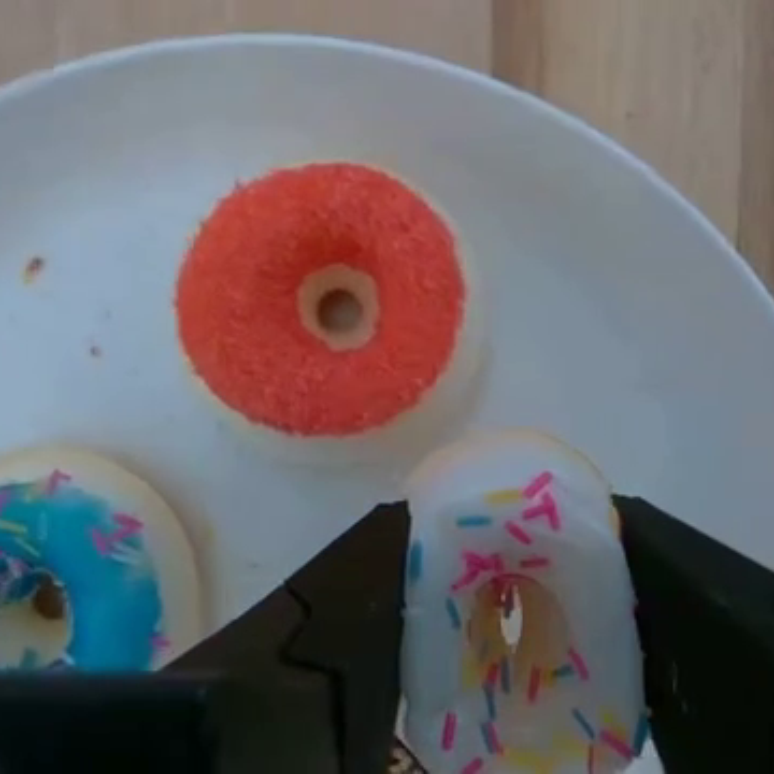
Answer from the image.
Input: After the wrist spins the camera 360 degrees about its viewing axis, where does the tiny blue donut at (61, 534) appear, left or right?
Output: Left.
Input: In a horizontally flipped copy of this photo, which side of the tiny red donut at (325, 224) would the tiny blue donut at (61, 534) be on: right or left?
Output: Right.
Input: If the tiny whitish sprinkled donut at (525, 706) and the tiny red donut at (325, 224) traded places, would the tiny whitish sprinkled donut at (525, 706) end up to the left or right of the tiny red donut at (325, 224)?
Output: Left.
